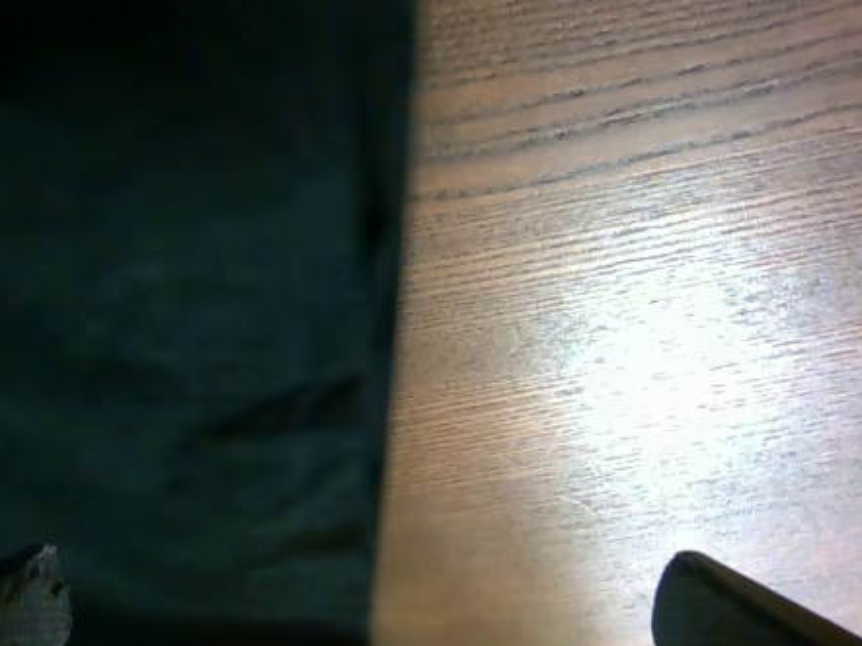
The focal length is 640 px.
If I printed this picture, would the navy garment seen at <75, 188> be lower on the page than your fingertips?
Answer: no
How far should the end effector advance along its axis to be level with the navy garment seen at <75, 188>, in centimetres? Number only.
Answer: 9.5
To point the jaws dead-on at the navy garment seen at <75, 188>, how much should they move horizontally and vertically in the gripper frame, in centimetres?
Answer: left by 7.5, up by 4.1
